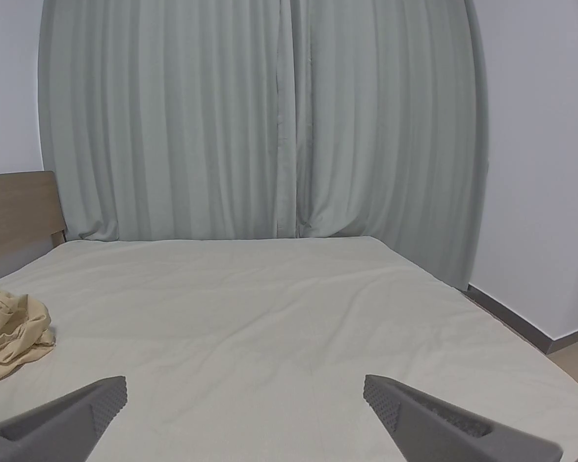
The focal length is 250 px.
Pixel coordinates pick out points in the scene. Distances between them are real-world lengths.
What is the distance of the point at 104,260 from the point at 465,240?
217.5cm

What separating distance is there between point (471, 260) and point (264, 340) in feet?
5.63

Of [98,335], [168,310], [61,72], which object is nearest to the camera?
[98,335]

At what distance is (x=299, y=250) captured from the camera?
126.0 cm

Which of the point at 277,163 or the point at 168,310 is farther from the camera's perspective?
the point at 277,163

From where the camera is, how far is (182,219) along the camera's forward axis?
1.42m

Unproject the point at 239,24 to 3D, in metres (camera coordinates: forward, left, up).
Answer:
(1.192, 0.230, 1.160)

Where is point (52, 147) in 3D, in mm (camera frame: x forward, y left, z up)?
(1111, 1415, 553)

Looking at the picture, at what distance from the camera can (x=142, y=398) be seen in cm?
34.5

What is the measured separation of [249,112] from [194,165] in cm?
42.3

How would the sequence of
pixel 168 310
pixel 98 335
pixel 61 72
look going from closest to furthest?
1. pixel 98 335
2. pixel 168 310
3. pixel 61 72

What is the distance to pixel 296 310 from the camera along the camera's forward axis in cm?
69.2

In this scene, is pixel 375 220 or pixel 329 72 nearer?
pixel 329 72

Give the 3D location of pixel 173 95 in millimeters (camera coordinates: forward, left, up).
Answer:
(1237, 615, 772)

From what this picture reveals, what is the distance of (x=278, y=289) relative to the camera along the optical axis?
2.685 feet

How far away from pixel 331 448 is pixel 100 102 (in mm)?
1821

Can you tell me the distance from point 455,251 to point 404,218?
1.551ft

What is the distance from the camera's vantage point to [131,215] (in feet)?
4.49

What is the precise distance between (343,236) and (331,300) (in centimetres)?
81.9

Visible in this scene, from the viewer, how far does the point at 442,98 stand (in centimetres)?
139.2

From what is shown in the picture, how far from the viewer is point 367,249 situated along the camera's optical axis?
1.31m

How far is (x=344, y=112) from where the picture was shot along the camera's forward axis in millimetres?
1360

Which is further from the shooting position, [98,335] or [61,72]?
[61,72]
